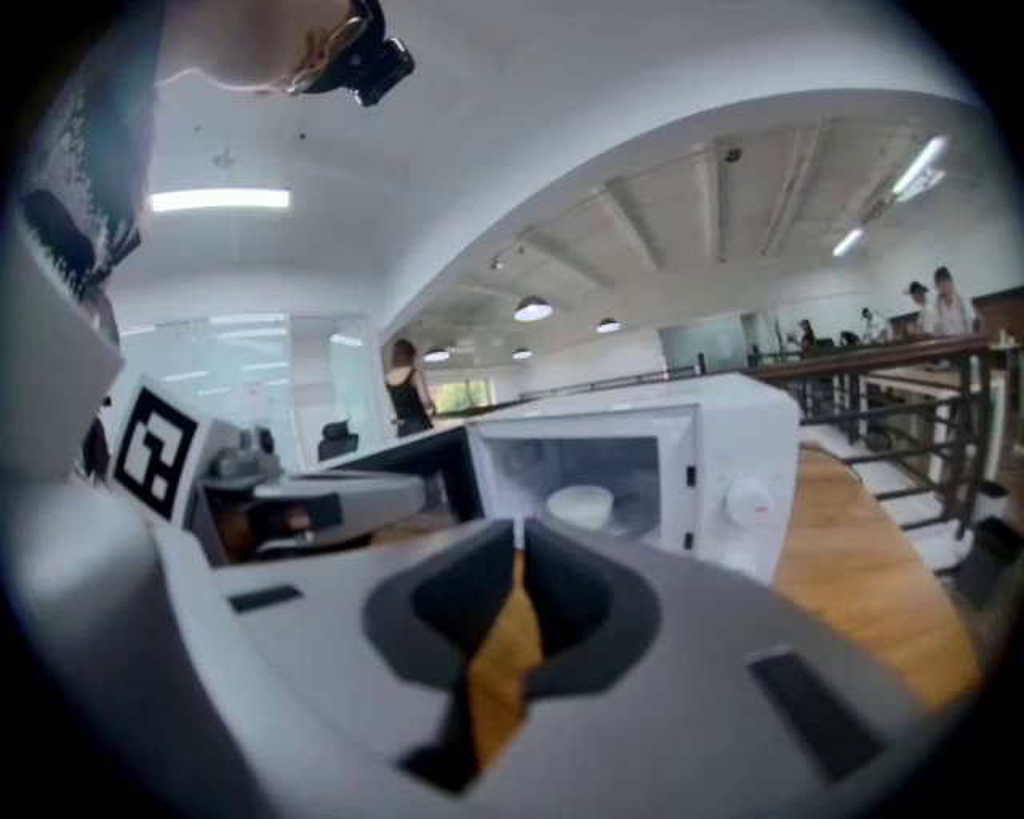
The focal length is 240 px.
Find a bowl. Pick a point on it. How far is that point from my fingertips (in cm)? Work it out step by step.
Where the fingertips would meet: pixel (502, 516), depth ≈ 10.7 cm
Bowl: pixel (578, 506), depth ≈ 33.7 cm
Ahead = object depth - fingertip depth = 33.7 - 10.7 = 23.0 cm
Right of the fingertips ≈ 9.8 cm
Down from the fingertips ≈ 10.1 cm
Distance = √(ahead² + right² + down²) = √(23.0² + 9.8² + 10.1²) = 27.0 cm
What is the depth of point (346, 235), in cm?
231.6
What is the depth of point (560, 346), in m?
5.899
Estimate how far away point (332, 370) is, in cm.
249.0
